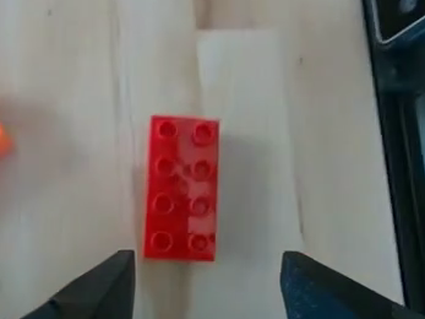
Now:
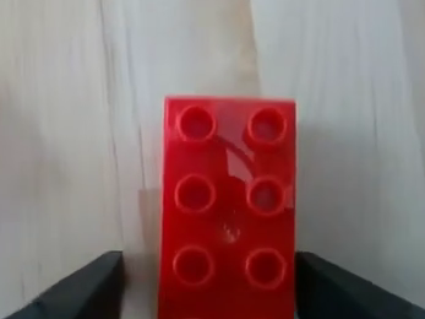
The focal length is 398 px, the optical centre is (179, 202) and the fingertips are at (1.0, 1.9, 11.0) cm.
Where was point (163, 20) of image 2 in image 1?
[148, 69]
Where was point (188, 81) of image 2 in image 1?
[161, 105]
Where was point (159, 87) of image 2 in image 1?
[145, 107]
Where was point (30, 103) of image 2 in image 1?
[67, 112]
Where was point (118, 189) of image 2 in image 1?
[118, 164]
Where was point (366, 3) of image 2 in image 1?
[264, 67]
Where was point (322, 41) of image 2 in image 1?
[238, 87]
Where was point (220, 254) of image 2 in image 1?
[177, 198]
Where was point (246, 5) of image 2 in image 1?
[196, 62]
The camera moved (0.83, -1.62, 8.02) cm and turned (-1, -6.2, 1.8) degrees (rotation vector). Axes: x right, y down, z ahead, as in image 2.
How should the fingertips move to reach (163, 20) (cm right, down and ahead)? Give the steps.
In image 1: (148, 69)
Lens distortion: small
Corrected for the turn = (148, 69) rotated by (1, 6.2, -1.8) degrees = (187, 62)
Parallax in y = 62 - 20 = 42 px
Pixels from centre = 62 - 202 = -140 px
Depth = (focal length * move down - pixels from centre * move ahead) / parallax = (398 * (-1.62) - (-140) * 8.02) / 42 = (-644.76 - (-1122.8)) / 42 = 478.04 / 42 = 11.4 cm
Right of the camera = (x - centre x) * depth / focal length = (163 - 179) * 11.4 / 398 = -0.5 cm
Down from the camera = (y - centre y) * depth / focal length = (20 - 202) * 11.4 / 398 = -5.2 cm
From the fingertips = (right, down, depth) - fingertips = (-0.5, -5.2, 11.4) - (1.0, 1.9, 11.0) = (-1.5, -7.1, 0.4) cm
Between the fingers? no
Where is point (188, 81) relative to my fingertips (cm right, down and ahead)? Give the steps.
In image 1: (161, 105)
Lens distortion: small, but the shift is too small to rely on once the turn is undone
Estimated depth ~ 11.2 cm
Right of the camera = (x - centre x) * depth / focal length = (188 - 179) * 11.2 / 398 = 0.3 cm
Down from the camera = (y - centre y) * depth / focal length = (81 - 202) * 11.2 / 398 = -3.4 cm
From the fingertips = (right, down, depth) - fingertips = (0.3, -3.4, 11.2) - (1.0, 1.9, 11.0) = (-0.7, -5.3, 0.2) cm
Between the fingers? no
